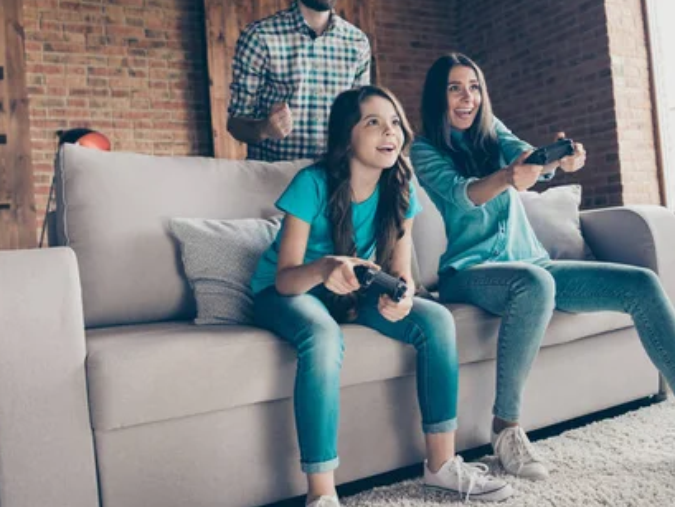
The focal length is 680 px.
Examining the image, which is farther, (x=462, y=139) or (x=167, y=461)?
(x=462, y=139)

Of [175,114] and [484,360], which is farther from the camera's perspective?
[175,114]

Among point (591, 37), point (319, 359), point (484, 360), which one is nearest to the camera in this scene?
point (319, 359)

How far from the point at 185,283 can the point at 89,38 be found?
328 centimetres

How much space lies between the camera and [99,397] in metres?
1.37

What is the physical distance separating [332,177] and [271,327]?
0.38 m

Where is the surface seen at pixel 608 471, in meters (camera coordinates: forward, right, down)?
(1.58, 0.64, 0.52)

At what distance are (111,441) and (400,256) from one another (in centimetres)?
77

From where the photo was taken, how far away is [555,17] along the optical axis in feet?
14.9

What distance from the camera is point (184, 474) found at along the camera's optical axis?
1.45m

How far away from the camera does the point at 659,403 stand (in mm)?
2106

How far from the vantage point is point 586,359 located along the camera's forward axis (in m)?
1.98

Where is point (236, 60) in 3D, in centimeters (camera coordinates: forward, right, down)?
(247, -36, -69)

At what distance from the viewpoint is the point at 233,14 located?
15.5ft

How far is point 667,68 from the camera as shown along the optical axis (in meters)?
4.32

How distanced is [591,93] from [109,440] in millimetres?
3831

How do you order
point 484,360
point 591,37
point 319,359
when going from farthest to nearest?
point 591,37 > point 484,360 > point 319,359

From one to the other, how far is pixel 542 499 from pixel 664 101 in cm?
366

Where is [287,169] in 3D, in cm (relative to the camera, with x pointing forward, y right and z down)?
(217, -15, -27)

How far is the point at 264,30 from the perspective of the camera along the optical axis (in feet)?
7.96

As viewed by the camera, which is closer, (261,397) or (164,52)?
(261,397)

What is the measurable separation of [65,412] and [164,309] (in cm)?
53

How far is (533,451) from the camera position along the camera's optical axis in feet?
5.33
